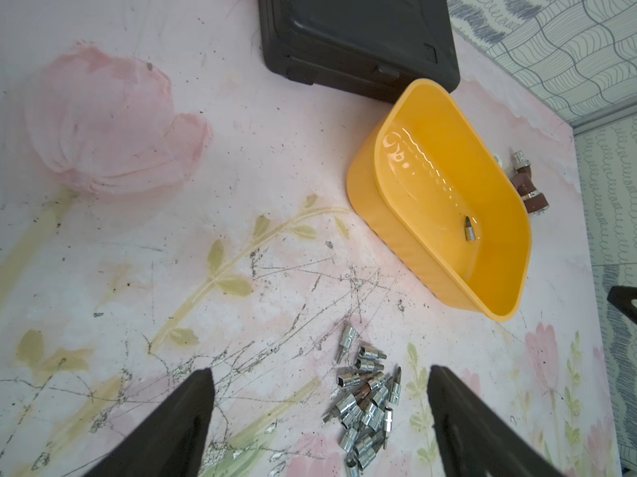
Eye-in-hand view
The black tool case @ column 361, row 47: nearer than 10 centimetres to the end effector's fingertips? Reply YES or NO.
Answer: NO
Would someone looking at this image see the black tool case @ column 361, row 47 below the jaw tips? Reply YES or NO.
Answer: NO
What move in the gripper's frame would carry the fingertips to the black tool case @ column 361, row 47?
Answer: right by 3.8 centimetres; up by 12.0 centimetres; forward by 23.0 centimetres
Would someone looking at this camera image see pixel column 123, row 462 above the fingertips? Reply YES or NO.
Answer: NO
